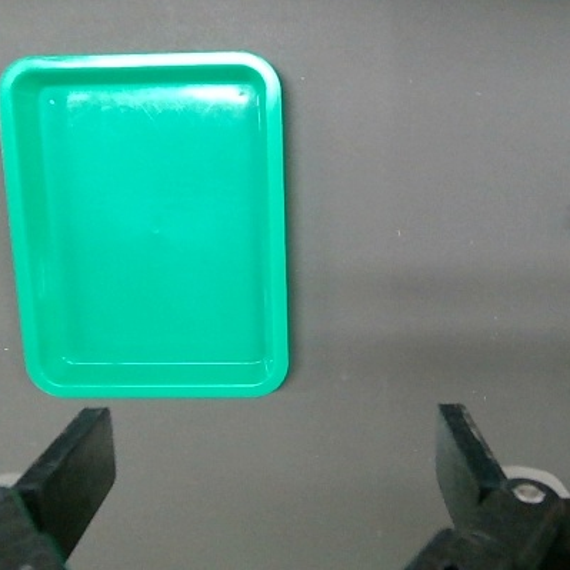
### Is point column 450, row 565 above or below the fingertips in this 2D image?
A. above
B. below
B

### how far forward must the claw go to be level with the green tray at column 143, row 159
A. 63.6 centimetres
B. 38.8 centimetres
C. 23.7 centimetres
B

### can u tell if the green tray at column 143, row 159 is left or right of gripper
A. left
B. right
A

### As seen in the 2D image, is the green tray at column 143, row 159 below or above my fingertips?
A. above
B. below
A

